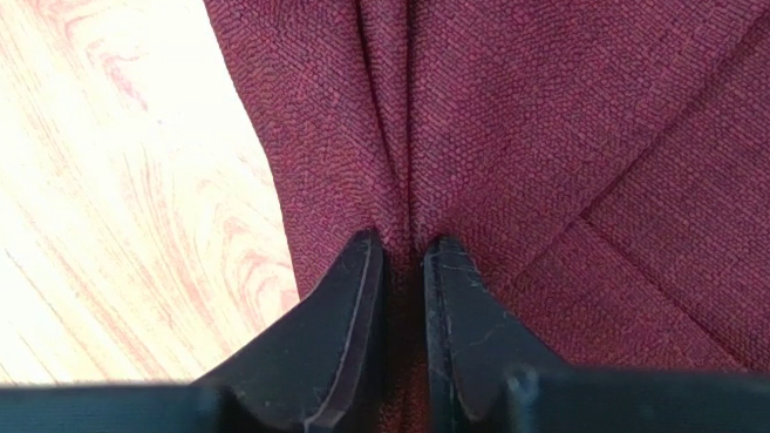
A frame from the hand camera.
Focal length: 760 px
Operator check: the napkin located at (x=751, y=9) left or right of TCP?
right
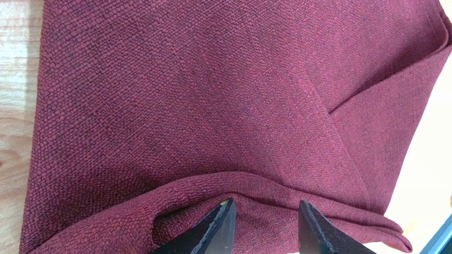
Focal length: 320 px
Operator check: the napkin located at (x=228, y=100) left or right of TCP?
left
